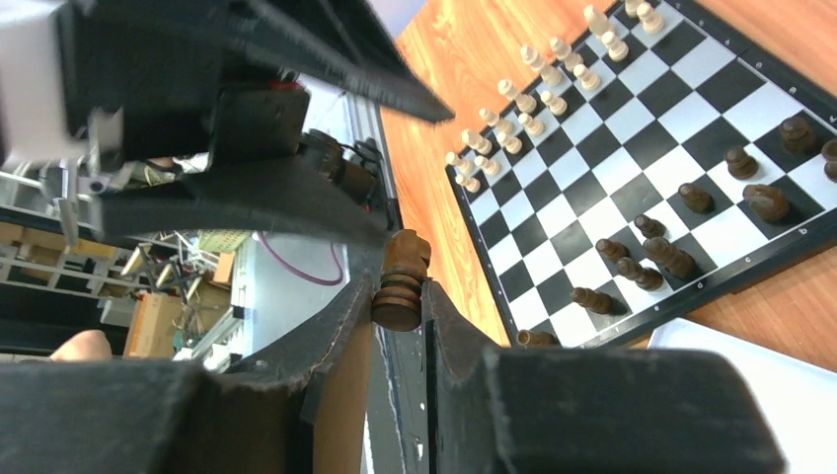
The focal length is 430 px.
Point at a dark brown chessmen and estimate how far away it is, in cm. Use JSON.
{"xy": [765, 197], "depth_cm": 24.4}
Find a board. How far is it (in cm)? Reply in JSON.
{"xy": [699, 96], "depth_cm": 32.1}
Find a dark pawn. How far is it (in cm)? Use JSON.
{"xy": [646, 276], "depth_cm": 29.5}
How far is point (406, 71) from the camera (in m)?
0.174
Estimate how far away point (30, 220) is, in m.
3.644
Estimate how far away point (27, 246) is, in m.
3.750
